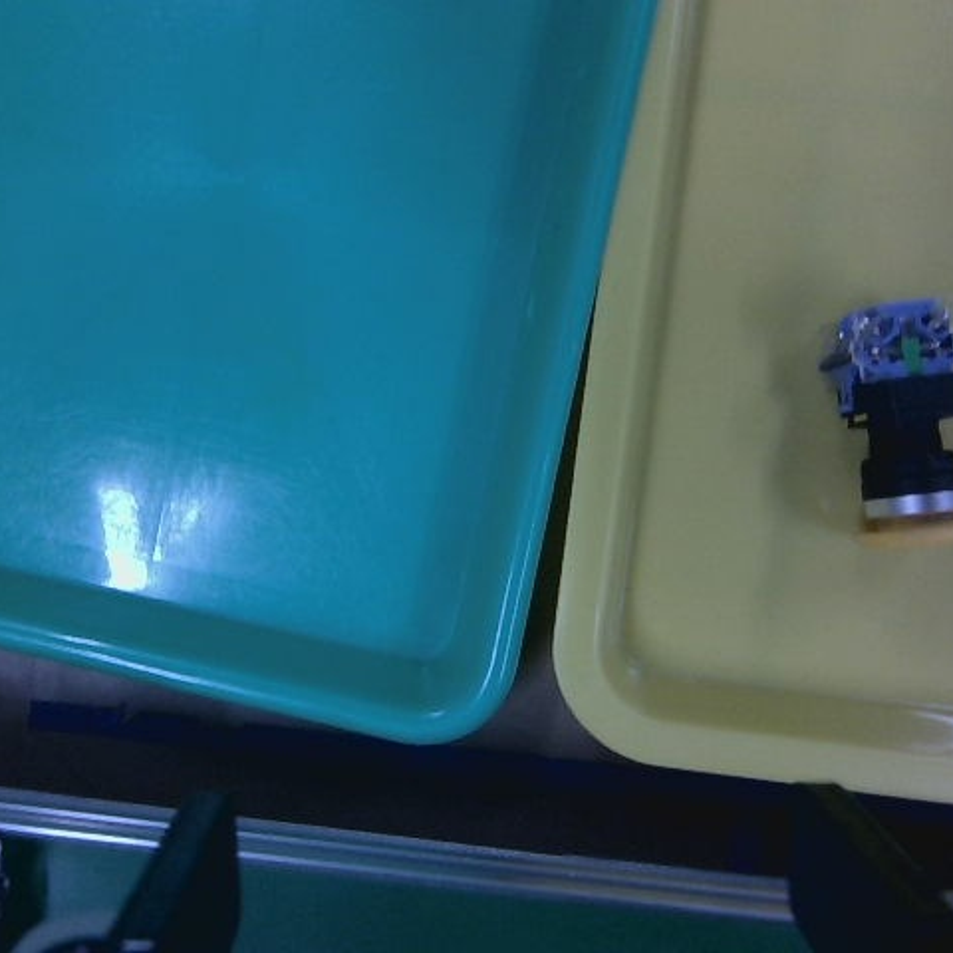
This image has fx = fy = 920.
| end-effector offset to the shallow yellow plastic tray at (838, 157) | right 120mm / up 146mm / forward 162mm |
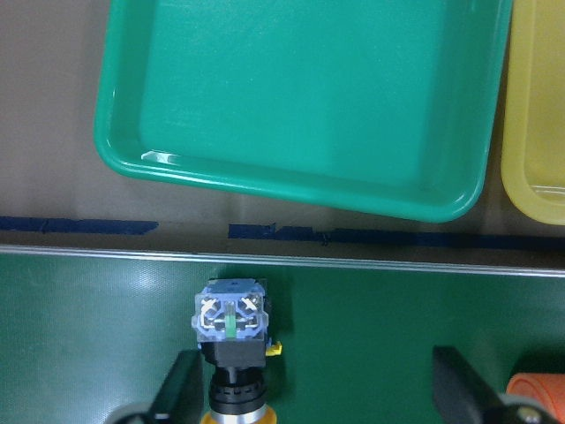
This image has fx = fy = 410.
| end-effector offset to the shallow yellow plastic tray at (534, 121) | right 159mm / up 106mm / forward 133mm |
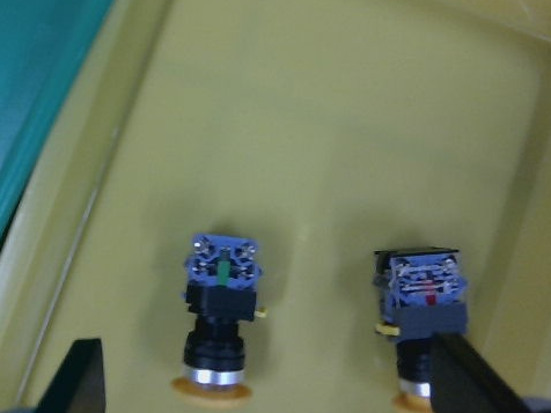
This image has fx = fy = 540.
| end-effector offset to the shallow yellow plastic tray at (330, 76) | right 44mm / up 83mm / forward 131mm |
